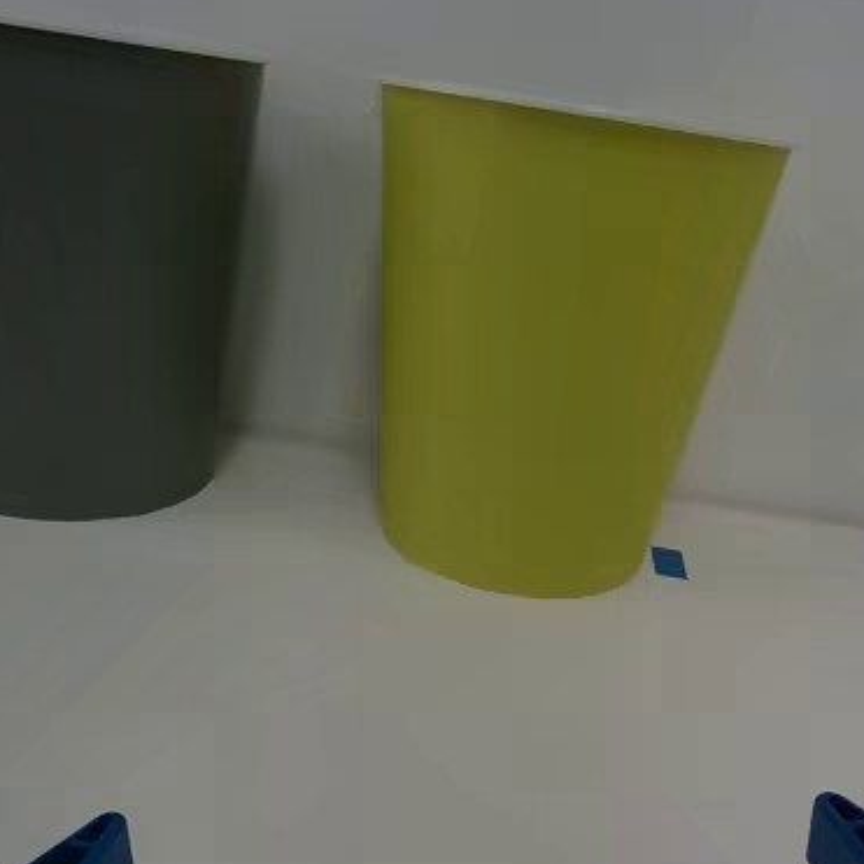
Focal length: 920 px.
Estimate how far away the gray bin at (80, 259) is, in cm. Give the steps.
Actual size ≈ 22.9 cm
Edges: (30, 517), (91, 39)
Size in pixels = √((91 - 30)² + (517 - 39)²) = 482 px
Depth = focal length × actual size / size in pixels = 920 × 22.9 / 482 = 43.7 cm
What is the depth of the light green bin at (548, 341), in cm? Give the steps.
Actual size ≈ 22.8 cm
Edges: (511, 595), (586, 114)
Size in pixels = √((586 - 511)² + (595 - 114)²) = 487 px
Depth = focal length × actual size / size in pixels = 920 × 22.8 / 487 = 43.1 cm
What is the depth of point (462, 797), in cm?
33.4
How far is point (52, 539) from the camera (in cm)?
45.9
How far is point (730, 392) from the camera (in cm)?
60.3
